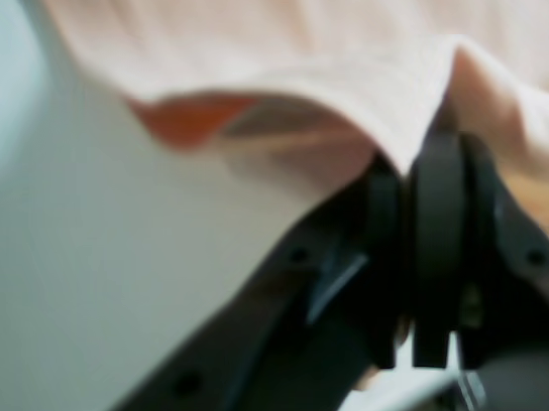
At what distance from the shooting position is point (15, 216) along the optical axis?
0.497 feet

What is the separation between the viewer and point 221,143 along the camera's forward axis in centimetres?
15.3

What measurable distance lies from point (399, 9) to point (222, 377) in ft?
0.409

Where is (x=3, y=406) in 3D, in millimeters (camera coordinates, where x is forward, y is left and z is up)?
(155, 64, -49)

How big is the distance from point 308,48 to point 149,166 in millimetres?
52

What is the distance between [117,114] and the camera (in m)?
0.151

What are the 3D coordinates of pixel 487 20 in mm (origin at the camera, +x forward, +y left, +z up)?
(158, -64, 57)

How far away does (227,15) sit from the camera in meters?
0.152

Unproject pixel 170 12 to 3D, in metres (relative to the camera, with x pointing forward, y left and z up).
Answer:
(0.150, 0.025, 0.049)

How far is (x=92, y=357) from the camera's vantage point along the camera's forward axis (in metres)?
0.155

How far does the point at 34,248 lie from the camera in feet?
0.500

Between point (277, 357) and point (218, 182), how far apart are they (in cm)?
8.5

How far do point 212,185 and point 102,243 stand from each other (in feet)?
0.098

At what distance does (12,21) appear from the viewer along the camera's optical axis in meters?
0.147

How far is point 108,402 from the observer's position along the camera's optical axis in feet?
0.514

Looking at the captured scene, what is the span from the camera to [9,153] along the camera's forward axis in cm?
15.0

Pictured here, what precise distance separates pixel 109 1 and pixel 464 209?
0.103 metres

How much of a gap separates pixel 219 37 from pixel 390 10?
4.8cm
